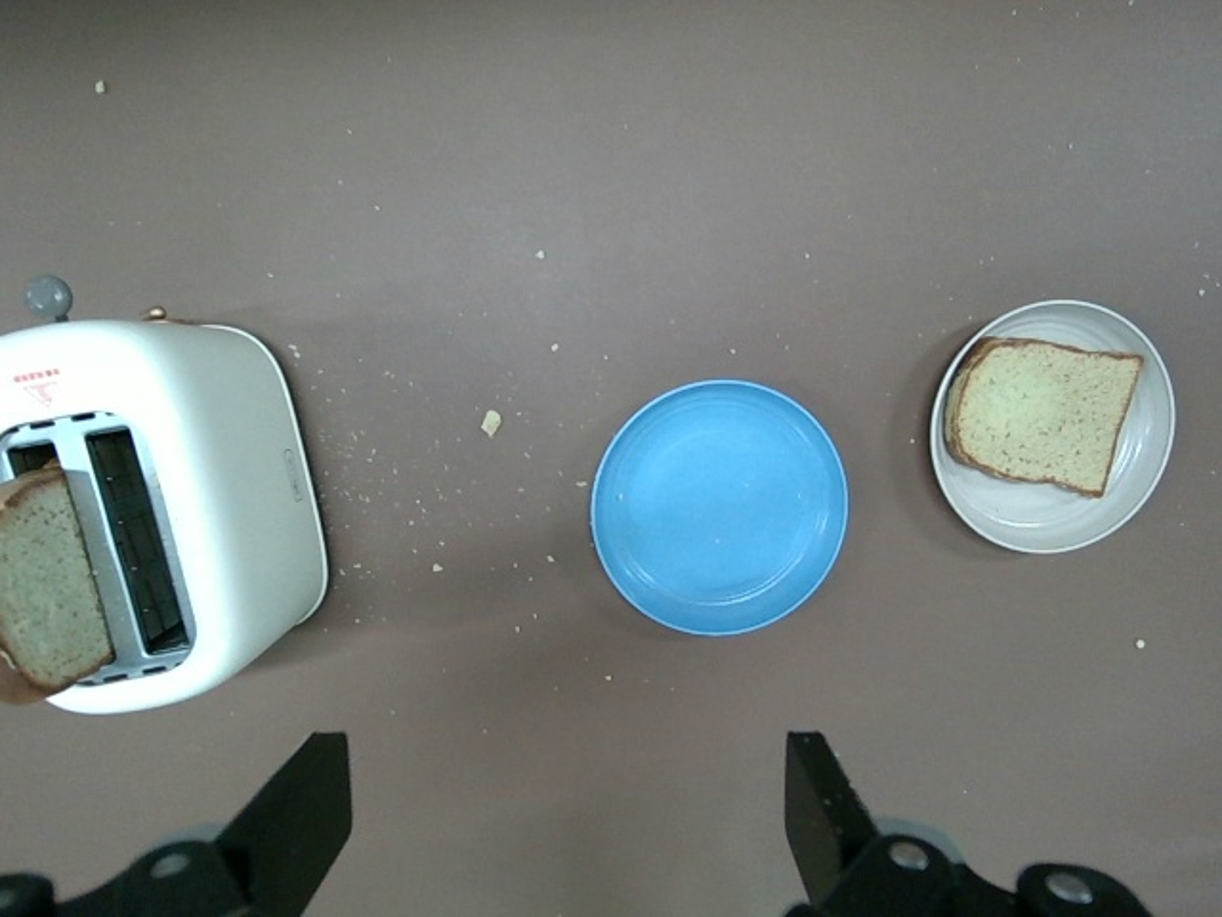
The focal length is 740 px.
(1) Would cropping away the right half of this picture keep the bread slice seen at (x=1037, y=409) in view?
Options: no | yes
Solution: no
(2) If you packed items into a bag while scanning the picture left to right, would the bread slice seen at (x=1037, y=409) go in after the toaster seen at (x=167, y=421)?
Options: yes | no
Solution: yes
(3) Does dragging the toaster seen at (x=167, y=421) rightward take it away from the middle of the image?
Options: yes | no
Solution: no
